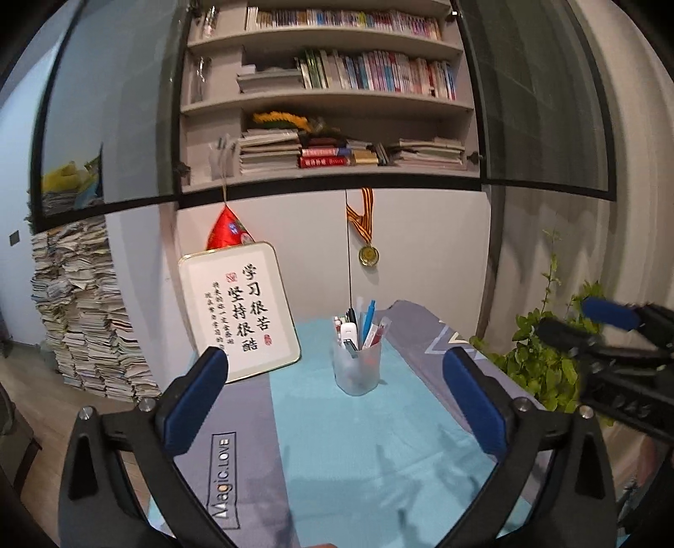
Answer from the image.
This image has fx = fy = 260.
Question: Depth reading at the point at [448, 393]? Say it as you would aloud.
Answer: Thirty-seven centimetres.

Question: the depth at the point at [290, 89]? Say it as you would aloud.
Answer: Sixty-five centimetres.

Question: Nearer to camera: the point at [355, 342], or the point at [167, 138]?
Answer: The point at [355, 342].

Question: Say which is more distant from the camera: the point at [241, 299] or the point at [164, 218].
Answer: The point at [164, 218].

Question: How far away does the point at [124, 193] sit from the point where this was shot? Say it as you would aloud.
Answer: Fifty-three centimetres.

